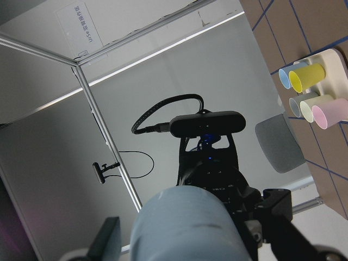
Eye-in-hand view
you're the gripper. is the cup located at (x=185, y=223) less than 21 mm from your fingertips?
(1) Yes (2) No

2

